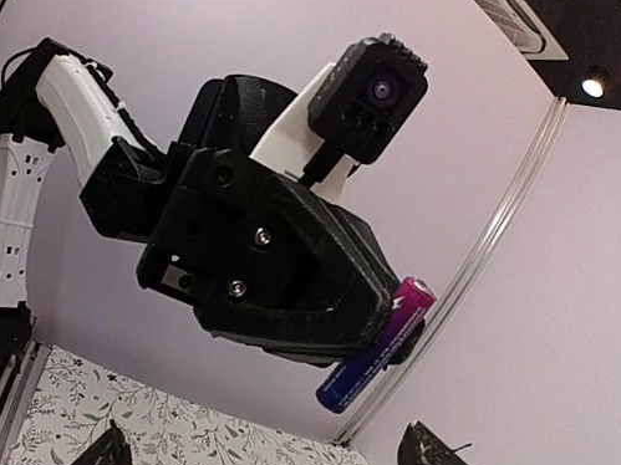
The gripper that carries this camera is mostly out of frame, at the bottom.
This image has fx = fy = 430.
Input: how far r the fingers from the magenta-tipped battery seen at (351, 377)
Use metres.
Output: about 0.031 meters
